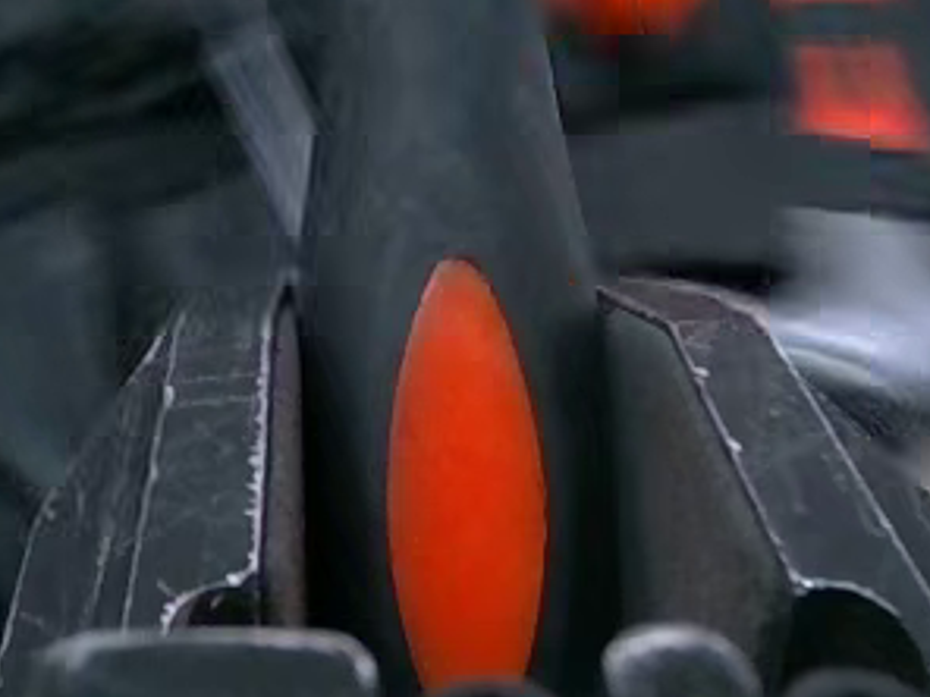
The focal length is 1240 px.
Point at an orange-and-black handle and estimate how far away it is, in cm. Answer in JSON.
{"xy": [447, 302], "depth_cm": 8.8}
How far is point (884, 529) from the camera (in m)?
0.065
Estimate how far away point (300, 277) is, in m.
0.094
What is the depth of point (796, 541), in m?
0.063
